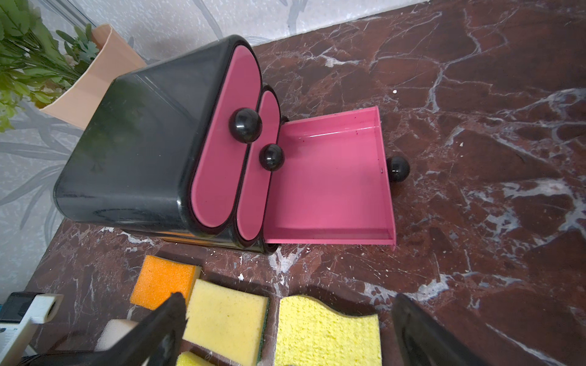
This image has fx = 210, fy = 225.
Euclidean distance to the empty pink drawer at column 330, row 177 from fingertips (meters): 0.222
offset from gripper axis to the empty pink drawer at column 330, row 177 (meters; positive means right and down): [0.061, 0.037]
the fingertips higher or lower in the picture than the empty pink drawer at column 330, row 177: lower
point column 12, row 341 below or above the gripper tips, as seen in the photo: below
